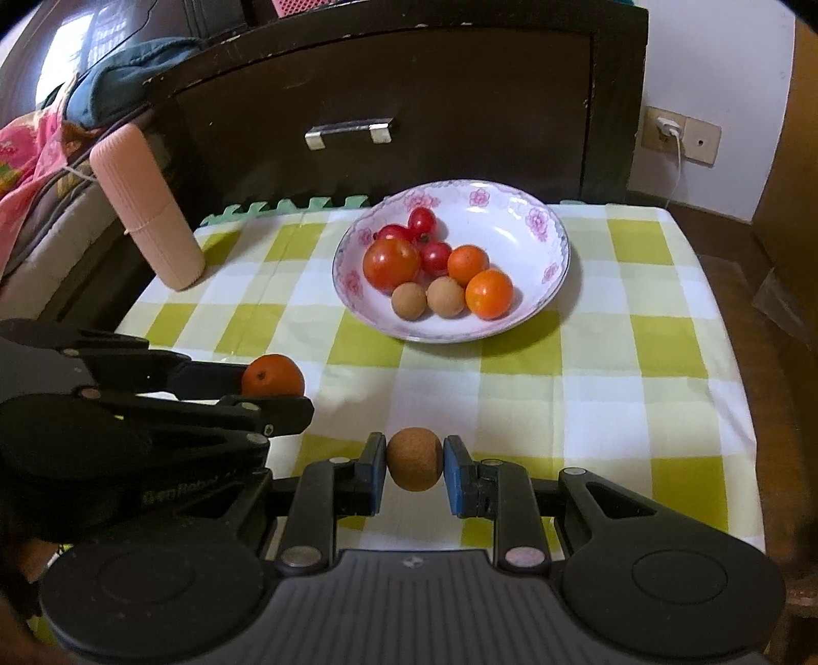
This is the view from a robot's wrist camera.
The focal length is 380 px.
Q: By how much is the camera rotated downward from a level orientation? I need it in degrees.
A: Around 52°
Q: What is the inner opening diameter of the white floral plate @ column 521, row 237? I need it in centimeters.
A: Around 17.6 centimeters
